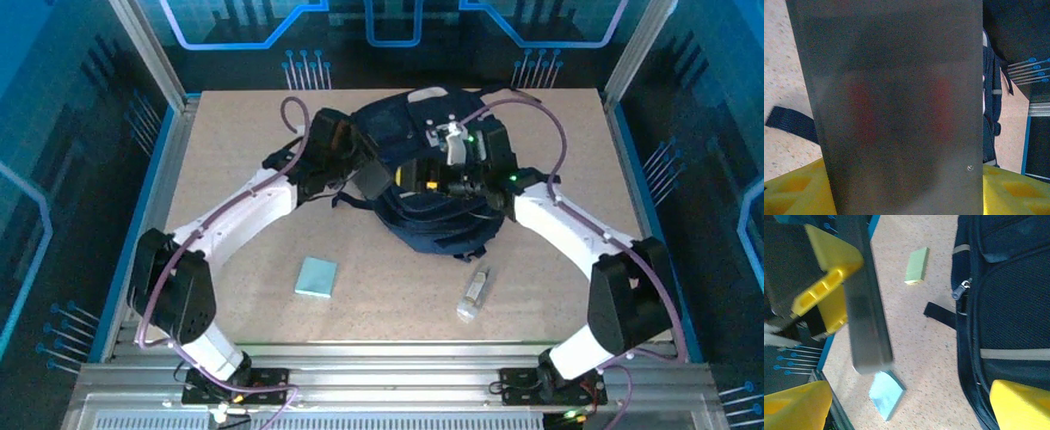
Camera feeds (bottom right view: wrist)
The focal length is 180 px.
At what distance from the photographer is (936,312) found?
1.005ft

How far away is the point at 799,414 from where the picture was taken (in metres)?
0.068

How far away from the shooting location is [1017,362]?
15.2cm

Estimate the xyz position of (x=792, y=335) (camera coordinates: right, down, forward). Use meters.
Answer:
(-0.096, 0.009, 0.144)

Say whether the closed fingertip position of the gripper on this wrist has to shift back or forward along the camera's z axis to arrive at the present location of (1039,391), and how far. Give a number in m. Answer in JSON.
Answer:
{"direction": "back", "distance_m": 0.019}

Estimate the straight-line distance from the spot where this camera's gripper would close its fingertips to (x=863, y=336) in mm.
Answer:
49

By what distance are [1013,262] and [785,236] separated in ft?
0.650

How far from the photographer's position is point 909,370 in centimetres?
34.6

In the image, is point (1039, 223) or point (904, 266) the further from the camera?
point (904, 266)

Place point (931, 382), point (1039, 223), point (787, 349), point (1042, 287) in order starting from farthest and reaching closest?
point (787, 349) > point (931, 382) > point (1039, 223) > point (1042, 287)

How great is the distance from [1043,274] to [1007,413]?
5.55 inches

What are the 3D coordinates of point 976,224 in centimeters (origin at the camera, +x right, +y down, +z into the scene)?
(9.6, -13.8, 24.1)

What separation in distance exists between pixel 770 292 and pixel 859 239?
75 mm

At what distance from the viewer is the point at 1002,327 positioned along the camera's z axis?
0.556 feet

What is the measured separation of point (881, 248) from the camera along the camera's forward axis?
552 mm

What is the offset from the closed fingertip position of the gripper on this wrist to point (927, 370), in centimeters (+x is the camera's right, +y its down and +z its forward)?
(3.4, 4.9, 22.5)

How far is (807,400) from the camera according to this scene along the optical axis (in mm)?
74

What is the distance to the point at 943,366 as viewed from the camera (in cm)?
29.6

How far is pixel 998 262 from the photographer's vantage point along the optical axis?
209 millimetres

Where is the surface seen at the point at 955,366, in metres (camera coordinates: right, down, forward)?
(0.077, 0.069, 0.281)

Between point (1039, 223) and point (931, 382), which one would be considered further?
point (931, 382)

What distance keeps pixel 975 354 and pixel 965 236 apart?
0.622 ft

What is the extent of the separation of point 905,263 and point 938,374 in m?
0.284

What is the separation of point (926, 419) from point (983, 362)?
0.584 ft

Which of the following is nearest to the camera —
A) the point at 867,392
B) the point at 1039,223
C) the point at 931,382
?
the point at 1039,223

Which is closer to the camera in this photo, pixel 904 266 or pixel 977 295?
pixel 977 295

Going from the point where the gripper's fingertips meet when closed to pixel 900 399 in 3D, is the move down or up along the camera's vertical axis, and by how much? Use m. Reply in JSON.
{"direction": "down", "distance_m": 0.112}
